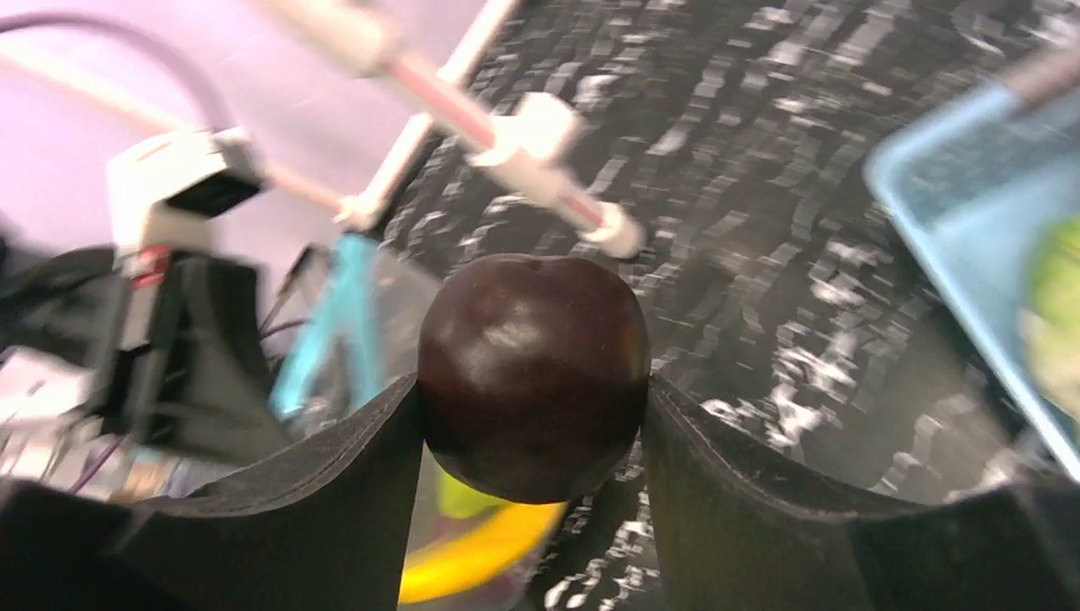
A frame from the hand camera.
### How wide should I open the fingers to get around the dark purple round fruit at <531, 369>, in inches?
2.2 inches

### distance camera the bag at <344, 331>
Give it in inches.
9.8 inches

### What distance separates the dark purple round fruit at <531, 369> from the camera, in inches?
4.7 inches

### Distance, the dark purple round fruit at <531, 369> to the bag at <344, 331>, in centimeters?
15.5 centimeters

